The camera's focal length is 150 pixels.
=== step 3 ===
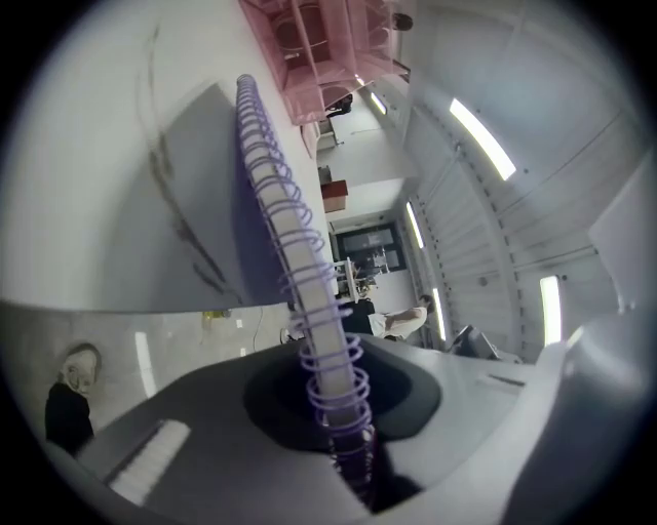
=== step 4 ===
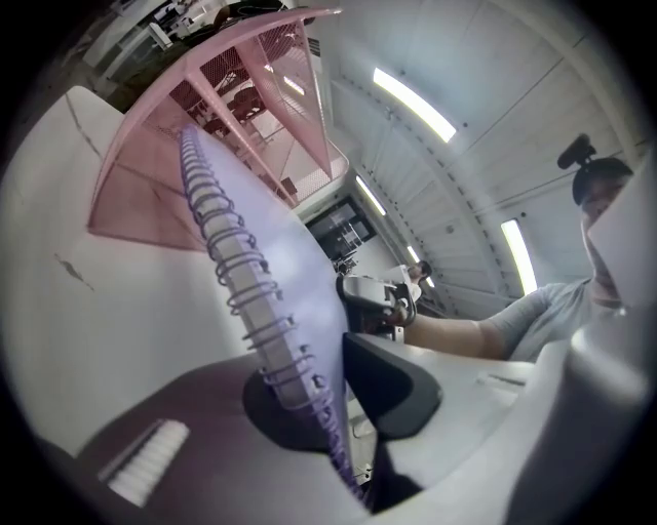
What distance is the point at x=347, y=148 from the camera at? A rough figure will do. 3.1 meters
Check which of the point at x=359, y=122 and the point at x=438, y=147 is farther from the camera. The point at x=359, y=122
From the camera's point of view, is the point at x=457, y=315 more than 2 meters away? Yes
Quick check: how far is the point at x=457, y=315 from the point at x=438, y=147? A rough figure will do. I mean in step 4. 4.2 meters
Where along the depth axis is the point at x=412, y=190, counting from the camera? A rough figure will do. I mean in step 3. 3.6 meters
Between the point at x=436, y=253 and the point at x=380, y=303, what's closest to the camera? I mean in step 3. The point at x=436, y=253
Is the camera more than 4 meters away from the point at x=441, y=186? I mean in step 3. No
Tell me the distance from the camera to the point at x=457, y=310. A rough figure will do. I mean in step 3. 2.8 meters
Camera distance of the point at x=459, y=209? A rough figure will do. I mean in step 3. 2.2 meters
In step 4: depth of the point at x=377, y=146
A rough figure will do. 2.7 meters
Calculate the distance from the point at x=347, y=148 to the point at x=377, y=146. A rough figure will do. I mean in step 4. 0.7 meters
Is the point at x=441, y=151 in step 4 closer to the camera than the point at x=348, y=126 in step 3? Yes
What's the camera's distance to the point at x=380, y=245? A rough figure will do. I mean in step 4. 4.7 meters
